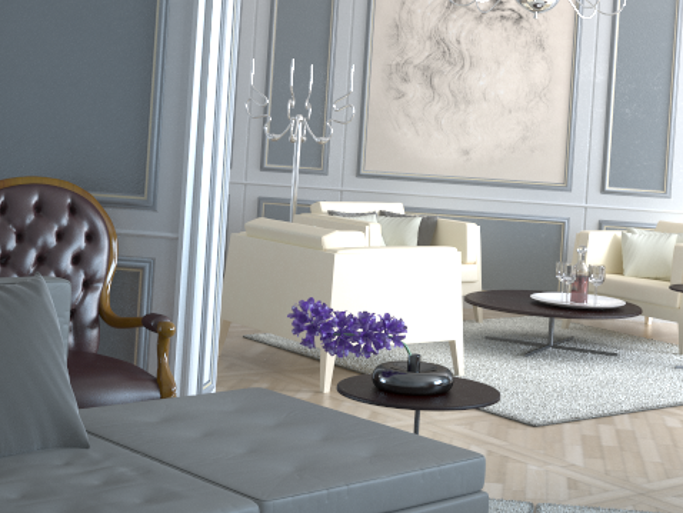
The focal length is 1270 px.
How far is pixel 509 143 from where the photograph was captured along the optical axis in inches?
295

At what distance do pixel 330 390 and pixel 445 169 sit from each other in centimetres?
277

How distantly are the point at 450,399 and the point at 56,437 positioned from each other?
98cm

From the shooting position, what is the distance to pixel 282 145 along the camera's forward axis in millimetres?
7704

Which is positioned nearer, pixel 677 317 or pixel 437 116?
pixel 677 317

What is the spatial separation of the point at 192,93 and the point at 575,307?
2.71m

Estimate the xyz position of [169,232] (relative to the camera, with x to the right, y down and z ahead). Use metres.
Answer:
(-0.54, -0.08, 4.08)

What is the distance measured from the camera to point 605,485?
12.8 ft

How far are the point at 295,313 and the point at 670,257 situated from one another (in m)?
4.09

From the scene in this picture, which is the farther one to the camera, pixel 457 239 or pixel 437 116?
pixel 437 116

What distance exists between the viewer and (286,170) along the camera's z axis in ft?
25.3

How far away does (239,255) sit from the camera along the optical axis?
559 centimetres

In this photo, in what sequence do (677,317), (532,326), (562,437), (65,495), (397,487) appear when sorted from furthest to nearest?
(532,326), (677,317), (562,437), (397,487), (65,495)

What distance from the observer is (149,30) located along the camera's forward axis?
4038 mm

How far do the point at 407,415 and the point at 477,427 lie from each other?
0.29 meters

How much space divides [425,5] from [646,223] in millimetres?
1858

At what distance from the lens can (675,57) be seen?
7.27m

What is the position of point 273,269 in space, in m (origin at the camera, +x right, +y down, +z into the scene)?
(-0.28, 0.05, 5.37)

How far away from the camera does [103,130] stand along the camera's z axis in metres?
4.09

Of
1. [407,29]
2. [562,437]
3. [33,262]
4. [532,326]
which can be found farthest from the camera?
[407,29]

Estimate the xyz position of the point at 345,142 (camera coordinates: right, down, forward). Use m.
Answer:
(0.02, -0.69, 7.65)

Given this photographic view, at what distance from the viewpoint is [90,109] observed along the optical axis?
4.09 meters

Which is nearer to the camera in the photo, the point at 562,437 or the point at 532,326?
the point at 562,437
